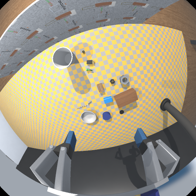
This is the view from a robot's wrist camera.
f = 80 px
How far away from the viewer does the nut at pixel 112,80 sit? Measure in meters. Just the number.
0.360

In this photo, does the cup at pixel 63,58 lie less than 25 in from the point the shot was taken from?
yes

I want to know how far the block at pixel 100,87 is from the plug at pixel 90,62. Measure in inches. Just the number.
4.8

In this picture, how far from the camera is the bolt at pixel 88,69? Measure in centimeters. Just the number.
34.3

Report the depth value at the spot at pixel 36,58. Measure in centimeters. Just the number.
31.3

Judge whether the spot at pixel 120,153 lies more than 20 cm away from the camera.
yes

